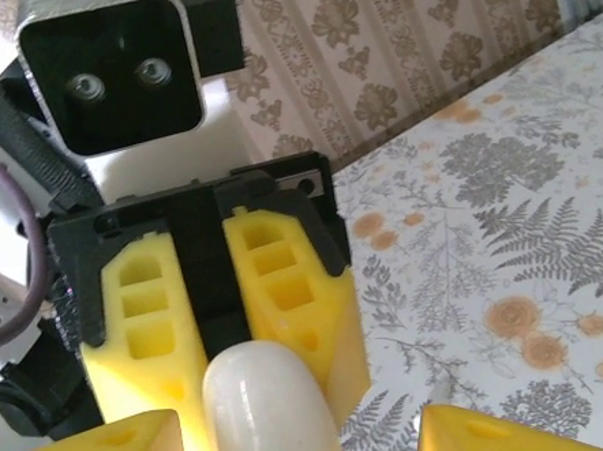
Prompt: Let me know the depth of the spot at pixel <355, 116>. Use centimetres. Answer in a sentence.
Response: The spot at pixel <355, 116> has a depth from the camera of 78.2 centimetres.

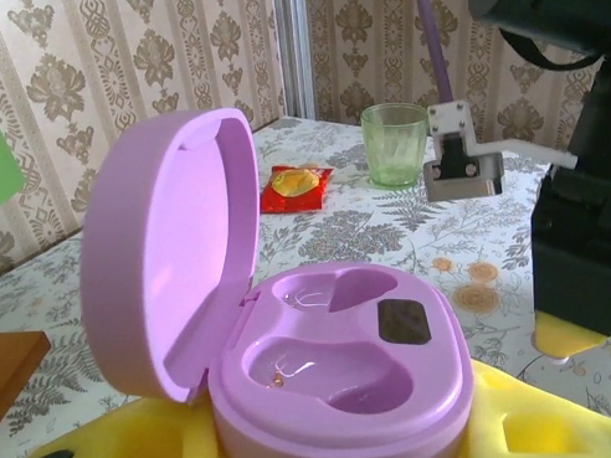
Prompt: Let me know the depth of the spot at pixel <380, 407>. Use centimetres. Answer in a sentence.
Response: The spot at pixel <380, 407> has a depth from the camera of 6.8 centimetres.

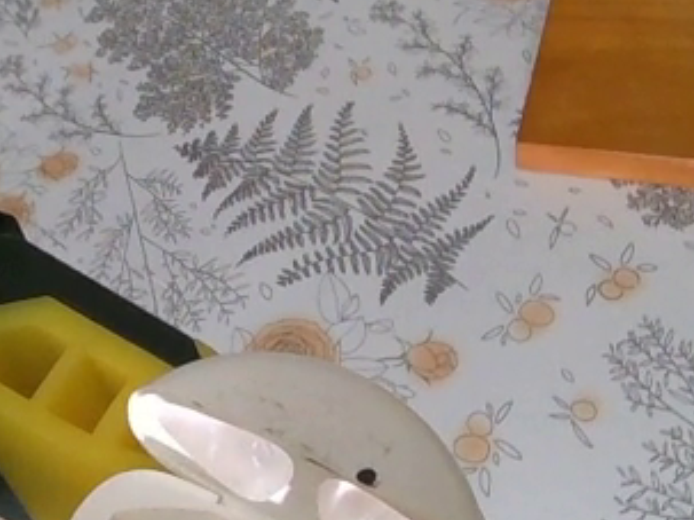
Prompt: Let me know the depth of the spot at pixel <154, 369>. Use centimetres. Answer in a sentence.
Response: The spot at pixel <154, 369> has a depth from the camera of 12.8 centimetres.

